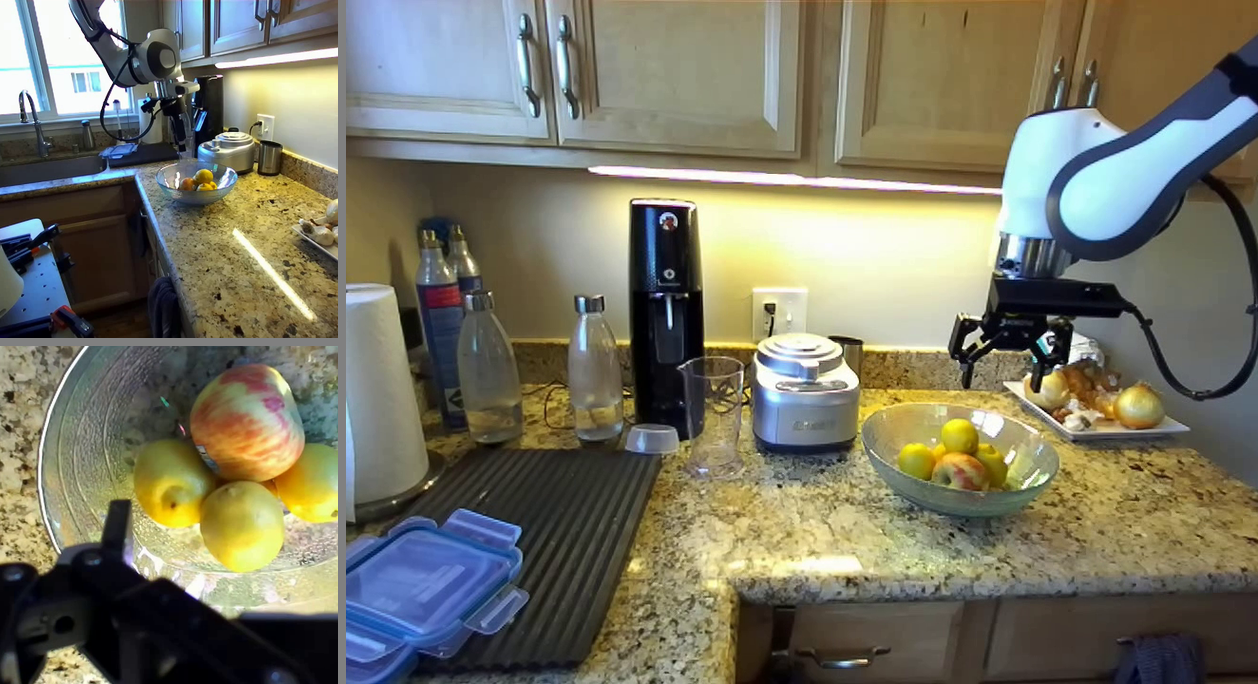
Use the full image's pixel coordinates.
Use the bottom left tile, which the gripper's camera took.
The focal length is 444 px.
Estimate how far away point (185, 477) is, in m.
0.31
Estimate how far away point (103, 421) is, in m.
0.31
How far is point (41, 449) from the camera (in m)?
0.27
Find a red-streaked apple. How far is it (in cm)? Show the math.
Location: (248, 422)
Opposite edges: (214, 379), (286, 470)
Size in the image = sqrt((286 - 214)**2 + (470 - 379)**2) = 116 px
True size ~ 7.8 cm
Depth = focal length * true size / size in the image = 444 * 7.8 / 116 = 29.9 cm
